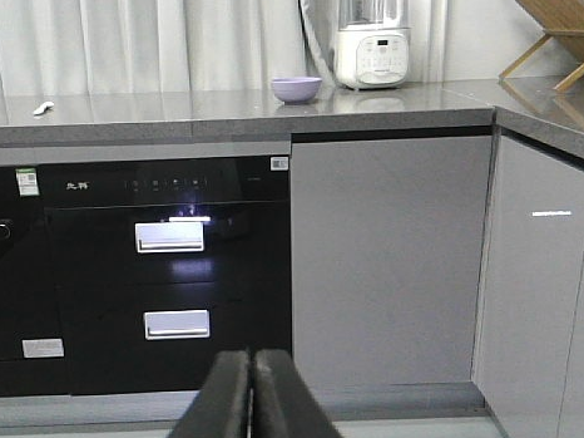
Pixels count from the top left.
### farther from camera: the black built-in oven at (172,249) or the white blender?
the white blender

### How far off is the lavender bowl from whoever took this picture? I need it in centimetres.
157 centimeters

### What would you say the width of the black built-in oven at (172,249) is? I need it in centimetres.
58 centimeters

